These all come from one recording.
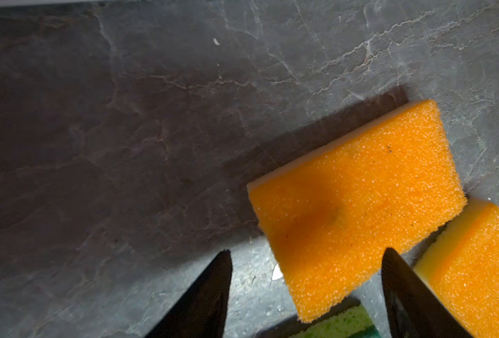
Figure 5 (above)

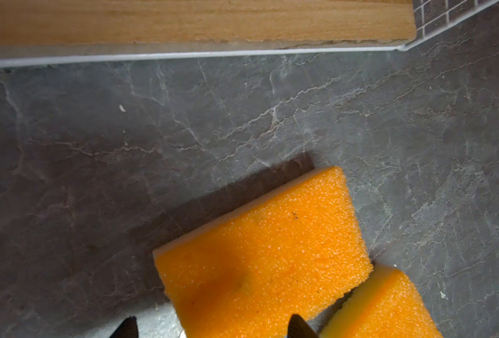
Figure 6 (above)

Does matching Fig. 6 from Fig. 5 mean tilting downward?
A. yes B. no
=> B
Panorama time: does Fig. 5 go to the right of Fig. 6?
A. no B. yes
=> A
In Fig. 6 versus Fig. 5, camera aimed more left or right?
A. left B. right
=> B
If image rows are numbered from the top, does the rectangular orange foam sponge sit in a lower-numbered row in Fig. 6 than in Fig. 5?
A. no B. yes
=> A
